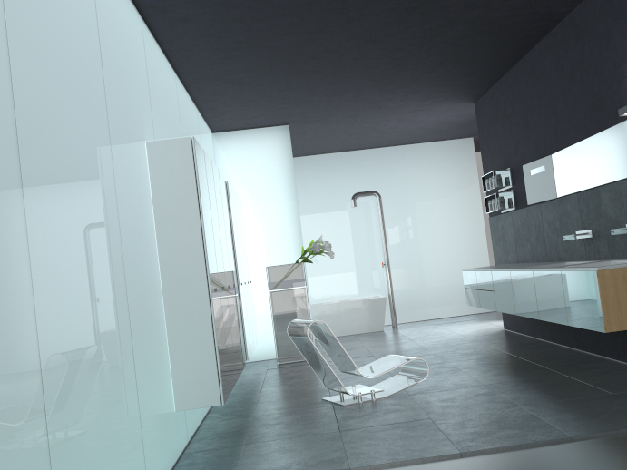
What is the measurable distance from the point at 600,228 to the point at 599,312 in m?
1.88

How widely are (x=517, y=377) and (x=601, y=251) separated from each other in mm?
1641

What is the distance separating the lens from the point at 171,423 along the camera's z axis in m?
6.38

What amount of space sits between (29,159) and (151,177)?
3.07 metres

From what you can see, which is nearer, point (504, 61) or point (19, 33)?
point (19, 33)

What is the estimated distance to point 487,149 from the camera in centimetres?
1280

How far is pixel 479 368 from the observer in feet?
30.1

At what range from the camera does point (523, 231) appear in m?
11.3

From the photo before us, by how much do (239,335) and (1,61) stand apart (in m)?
5.82

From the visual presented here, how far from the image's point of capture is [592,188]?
336 inches

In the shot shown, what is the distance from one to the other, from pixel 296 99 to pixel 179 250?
17.2ft

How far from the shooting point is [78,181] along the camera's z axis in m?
4.40

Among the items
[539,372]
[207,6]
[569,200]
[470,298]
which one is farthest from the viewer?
[470,298]

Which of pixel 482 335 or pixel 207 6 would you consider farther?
pixel 482 335

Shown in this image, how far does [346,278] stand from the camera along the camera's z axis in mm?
16978

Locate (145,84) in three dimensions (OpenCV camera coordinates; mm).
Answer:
(-1454, -1304, 7043)

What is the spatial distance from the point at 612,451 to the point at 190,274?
3.48 metres

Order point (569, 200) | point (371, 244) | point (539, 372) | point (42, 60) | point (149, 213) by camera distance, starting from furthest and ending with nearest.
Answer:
point (371, 244) → point (569, 200) → point (539, 372) → point (149, 213) → point (42, 60)

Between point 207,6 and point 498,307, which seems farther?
point 498,307

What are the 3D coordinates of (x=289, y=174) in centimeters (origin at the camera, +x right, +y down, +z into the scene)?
(-38, -99, 1320)

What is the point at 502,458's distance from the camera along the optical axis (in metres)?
5.25

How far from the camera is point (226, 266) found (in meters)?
8.32

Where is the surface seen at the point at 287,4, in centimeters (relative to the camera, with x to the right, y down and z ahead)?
(-24, -210, 731)
